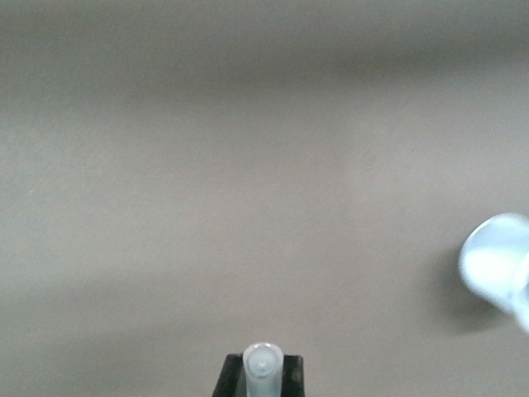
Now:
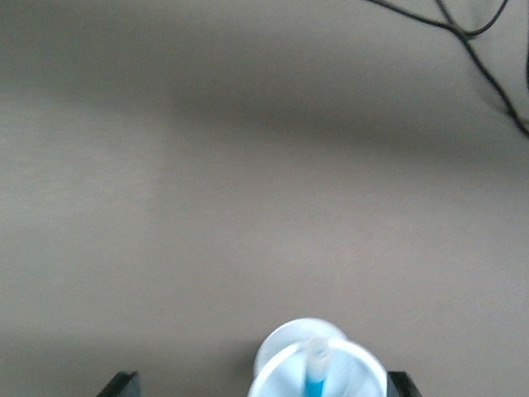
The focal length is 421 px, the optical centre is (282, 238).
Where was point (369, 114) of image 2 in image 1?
[517, 25]
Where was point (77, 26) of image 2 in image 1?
[236, 14]
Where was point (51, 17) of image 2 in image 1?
[210, 13]
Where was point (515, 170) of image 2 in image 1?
out of view
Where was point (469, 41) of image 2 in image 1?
out of view
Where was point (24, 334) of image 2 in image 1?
[278, 296]
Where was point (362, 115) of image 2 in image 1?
[511, 28]
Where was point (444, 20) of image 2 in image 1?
out of view
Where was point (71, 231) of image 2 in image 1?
[289, 204]
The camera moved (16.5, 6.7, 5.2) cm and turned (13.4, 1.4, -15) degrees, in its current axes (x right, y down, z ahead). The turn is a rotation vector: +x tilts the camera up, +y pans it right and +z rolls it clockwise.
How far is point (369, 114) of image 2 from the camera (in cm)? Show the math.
Match in image 1: (517, 25)
Lens distortion: small
With the camera's turn undone = (517, 25) rotated by (-13.4, -1.4, 15) degrees = (520, 198)
Shift in x = 520 − 369 = 151 px
Pixels from centre = 520 − 282 = 238 px
Depth = (focal length × move right − pixels from centre × move ahead) ÷ shift = (421 × 16.5 − 238 × 5.2) ÷ 151 = (6946.5 − 1237.6) ÷ 151 = 5708.9 ÷ 151 = 37.8 cm
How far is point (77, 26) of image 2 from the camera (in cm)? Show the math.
Match in image 1: (236, 14)
Lens distortion: small
With the camera's turn undone = (236, 14) rotated by (-13.4, -1.4, 15) degrees = (272, 122)
Shift in x = 272 − 77 = 195 px
Pixels from centre = 272 − 282 = -10 px
Depth = (focal length × move right − pixels from centre × move ahead) ÷ shift = (421 × 16.5 − (-10) × 5.2) ÷ 195 = (6946.5 − (-52)) ÷ 195 = 6998.5 ÷ 195 = 35.9 cm
